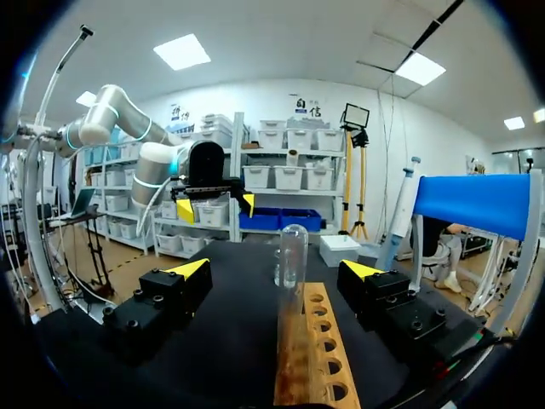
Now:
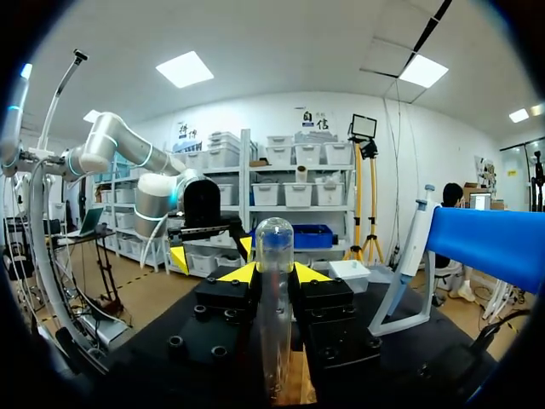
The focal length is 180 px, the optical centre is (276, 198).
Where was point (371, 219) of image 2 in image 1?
[359, 206]
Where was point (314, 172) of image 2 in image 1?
[305, 157]
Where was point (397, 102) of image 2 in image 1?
[391, 96]
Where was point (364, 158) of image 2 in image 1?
[354, 146]
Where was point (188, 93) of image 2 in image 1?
[184, 75]
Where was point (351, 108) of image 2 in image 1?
[344, 98]
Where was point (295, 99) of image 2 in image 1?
[289, 85]
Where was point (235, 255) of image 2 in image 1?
[224, 237]
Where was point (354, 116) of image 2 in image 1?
[347, 105]
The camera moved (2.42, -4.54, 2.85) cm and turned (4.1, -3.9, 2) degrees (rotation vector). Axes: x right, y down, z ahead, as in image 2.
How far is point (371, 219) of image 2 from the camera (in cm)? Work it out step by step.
In image 1: (359, 206)
Lens distortion: too large to triangulate
Depth ≈ 174.8 cm
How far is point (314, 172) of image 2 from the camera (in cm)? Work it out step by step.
In image 1: (305, 157)
Lens distortion: small
Corrected for the turn = (305, 157) rotated by (-4.1, 3.9, -2) degrees = (316, 169)
Shift in y = 169 - 172 = -3 px, too small to triangulate
Depth ≈ 210.5 cm
